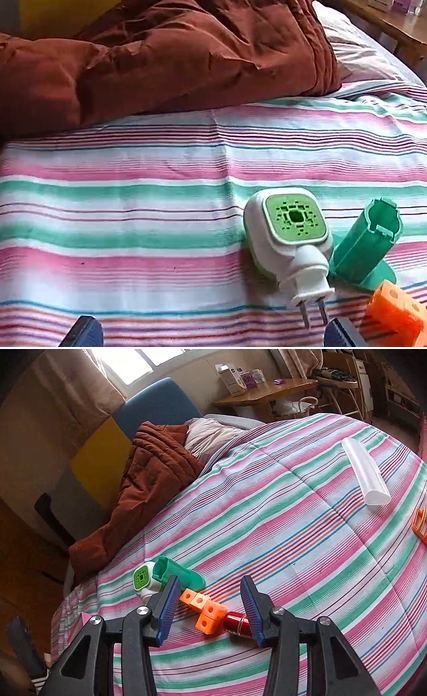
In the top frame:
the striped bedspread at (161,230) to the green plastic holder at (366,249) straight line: 13.6 cm
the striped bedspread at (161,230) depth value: 22.1 cm
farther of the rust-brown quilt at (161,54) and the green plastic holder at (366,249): The rust-brown quilt
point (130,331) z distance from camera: 16.5 cm
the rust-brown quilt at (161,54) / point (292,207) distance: 18.6 cm
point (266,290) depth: 19.4 cm
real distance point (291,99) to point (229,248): 22.2 cm
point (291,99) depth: 36.9 cm
